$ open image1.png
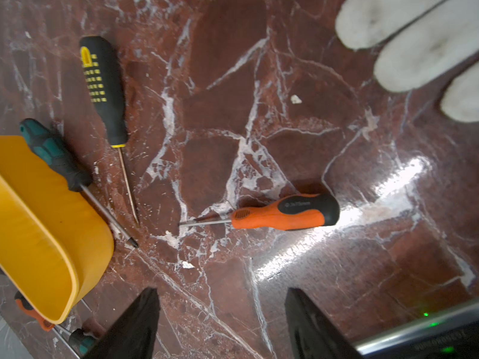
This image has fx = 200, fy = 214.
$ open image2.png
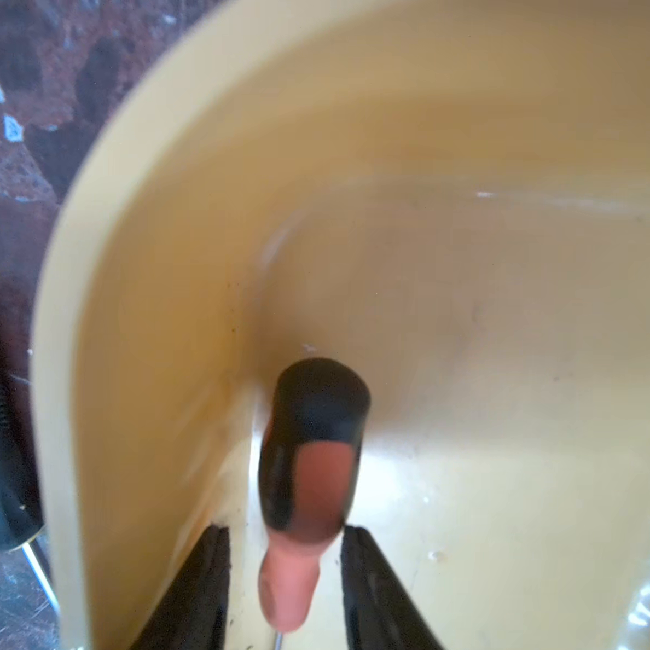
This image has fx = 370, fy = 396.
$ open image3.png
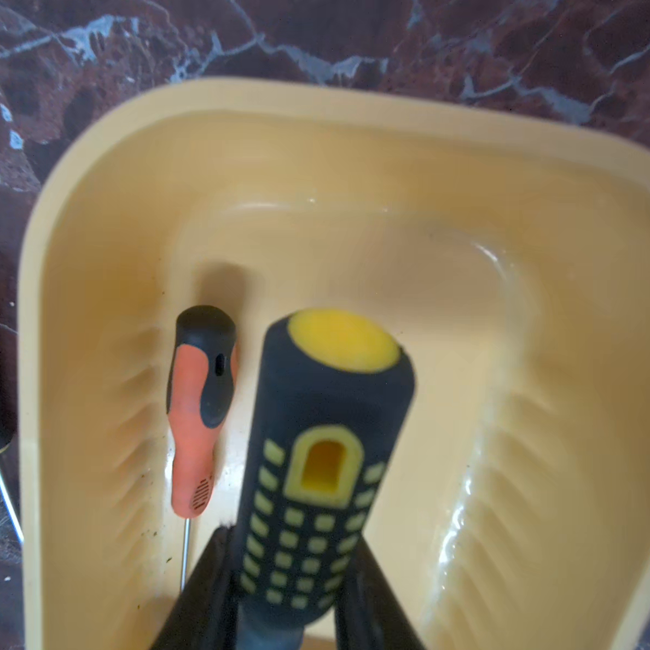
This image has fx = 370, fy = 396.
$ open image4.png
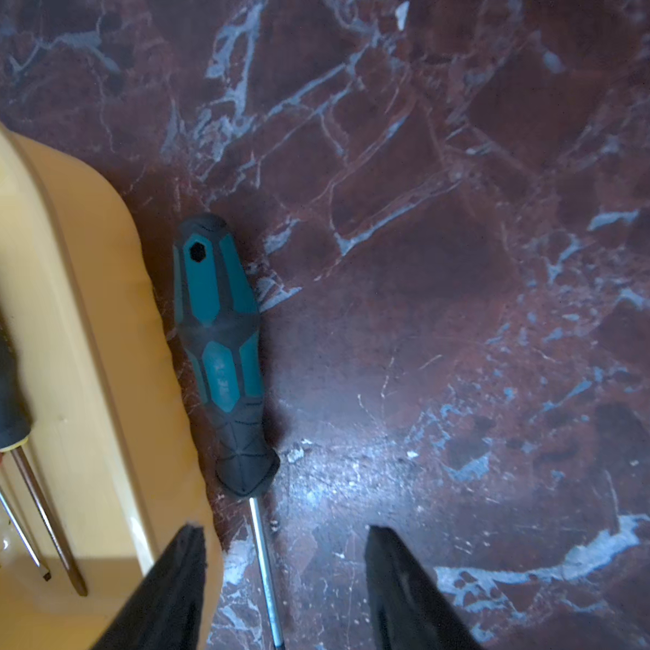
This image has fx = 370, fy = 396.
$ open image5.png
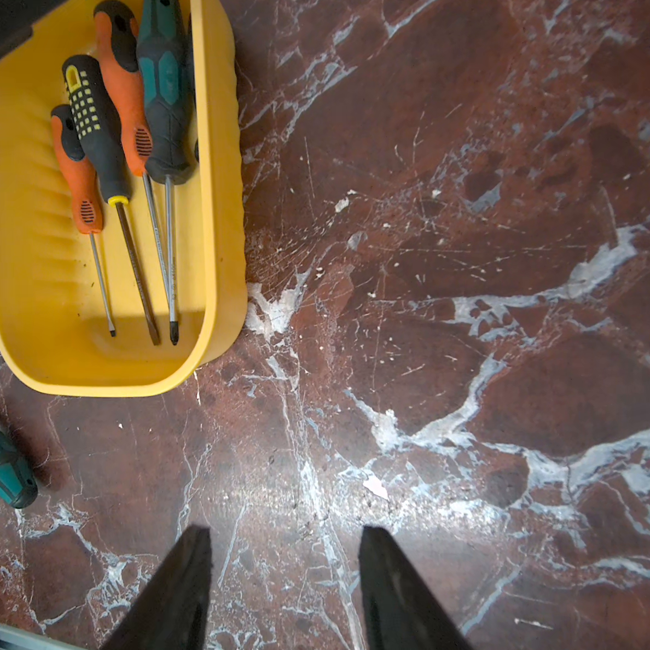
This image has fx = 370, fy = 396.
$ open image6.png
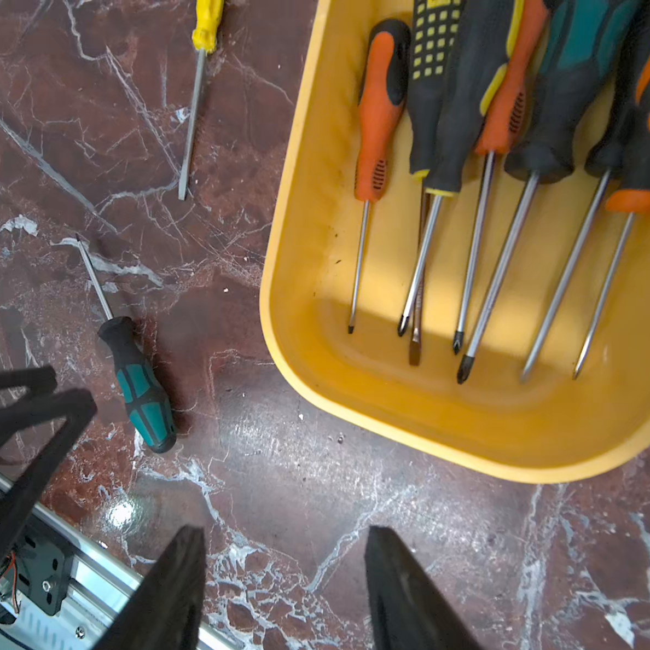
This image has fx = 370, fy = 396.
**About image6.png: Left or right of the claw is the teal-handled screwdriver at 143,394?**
left

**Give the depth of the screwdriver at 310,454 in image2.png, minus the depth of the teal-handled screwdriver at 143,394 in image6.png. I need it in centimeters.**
-18.3cm

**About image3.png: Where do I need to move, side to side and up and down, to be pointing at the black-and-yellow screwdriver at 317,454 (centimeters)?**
right 0.5cm, up 4.8cm

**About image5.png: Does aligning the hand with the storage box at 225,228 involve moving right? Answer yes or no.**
no

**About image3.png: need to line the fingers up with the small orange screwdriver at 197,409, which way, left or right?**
left

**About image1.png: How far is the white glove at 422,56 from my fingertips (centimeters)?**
approximately 16.5cm

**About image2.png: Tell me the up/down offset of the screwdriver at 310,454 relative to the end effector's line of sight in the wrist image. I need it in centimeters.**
up 2.7cm

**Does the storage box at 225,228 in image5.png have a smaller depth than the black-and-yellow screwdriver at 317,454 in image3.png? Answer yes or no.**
no

